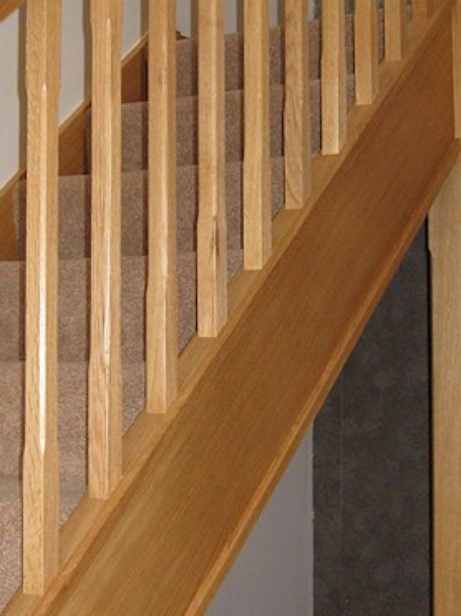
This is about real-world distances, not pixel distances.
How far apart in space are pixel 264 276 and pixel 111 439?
0.45m

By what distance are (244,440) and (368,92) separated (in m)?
0.76

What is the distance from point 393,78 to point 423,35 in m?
0.22

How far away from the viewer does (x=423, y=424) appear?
3937 millimetres

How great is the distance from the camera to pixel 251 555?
3.86 meters

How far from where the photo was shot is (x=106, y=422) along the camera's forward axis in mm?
1643

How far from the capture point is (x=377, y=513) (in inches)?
159

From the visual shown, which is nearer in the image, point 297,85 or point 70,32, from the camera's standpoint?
point 297,85

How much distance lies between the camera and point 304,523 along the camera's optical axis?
4.15 meters

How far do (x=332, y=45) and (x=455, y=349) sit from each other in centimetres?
88

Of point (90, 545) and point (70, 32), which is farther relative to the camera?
point (70, 32)

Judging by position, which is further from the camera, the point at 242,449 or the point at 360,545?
the point at 360,545

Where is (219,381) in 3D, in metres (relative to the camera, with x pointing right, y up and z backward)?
(-0.02, -0.11, -1.88)

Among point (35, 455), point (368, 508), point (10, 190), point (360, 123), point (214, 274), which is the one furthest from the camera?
point (368, 508)

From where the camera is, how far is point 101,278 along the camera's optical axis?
64.4 inches

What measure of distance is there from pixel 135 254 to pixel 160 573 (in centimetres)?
105

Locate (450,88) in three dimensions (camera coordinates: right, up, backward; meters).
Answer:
(0.48, 0.48, -2.80)

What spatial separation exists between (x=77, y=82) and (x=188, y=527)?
5.65ft

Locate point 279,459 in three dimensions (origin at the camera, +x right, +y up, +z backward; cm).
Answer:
(8, -24, -205)

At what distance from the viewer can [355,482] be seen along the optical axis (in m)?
4.08

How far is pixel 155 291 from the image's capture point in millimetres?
1762

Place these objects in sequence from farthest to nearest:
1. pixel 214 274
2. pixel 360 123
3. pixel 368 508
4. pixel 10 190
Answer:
pixel 368 508 > pixel 10 190 > pixel 360 123 > pixel 214 274

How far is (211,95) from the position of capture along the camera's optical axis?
1881 mm
